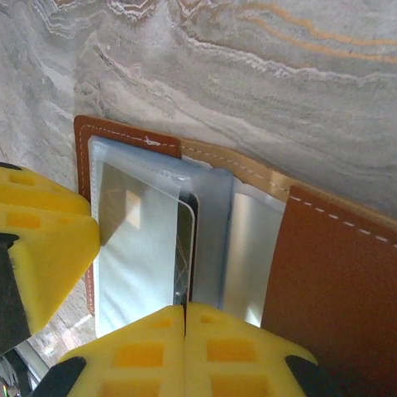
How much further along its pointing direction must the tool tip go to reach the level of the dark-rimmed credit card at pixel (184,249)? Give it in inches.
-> 0.2 inches
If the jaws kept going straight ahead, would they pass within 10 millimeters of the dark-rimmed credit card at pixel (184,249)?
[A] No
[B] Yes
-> [A] No
